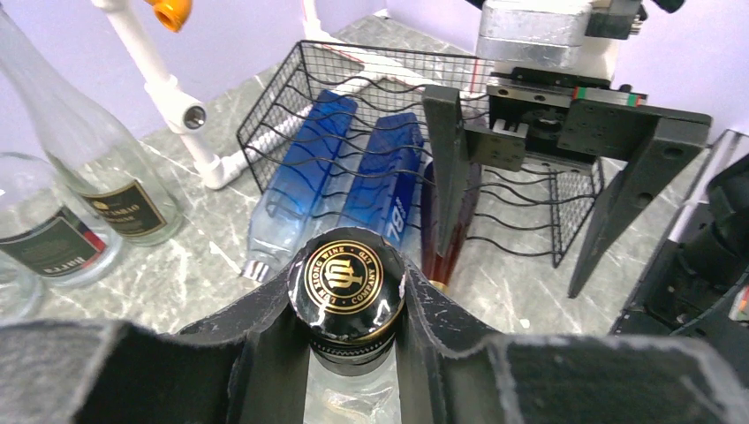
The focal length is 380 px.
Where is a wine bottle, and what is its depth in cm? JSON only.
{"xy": [94, 152], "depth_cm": 38.7}
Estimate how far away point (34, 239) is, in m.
0.390
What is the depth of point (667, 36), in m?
0.568
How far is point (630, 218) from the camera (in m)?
0.215
